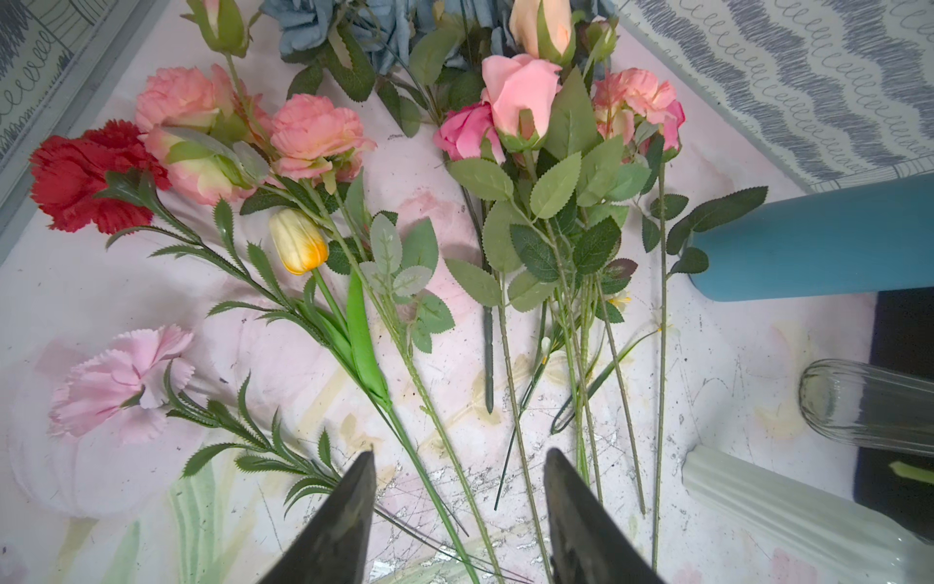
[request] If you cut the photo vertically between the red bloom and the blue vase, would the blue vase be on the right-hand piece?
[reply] yes
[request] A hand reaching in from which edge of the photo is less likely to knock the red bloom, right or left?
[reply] right
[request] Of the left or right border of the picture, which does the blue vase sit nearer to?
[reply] right
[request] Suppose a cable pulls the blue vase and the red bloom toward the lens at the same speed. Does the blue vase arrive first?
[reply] no
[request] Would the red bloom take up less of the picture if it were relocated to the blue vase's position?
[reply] yes
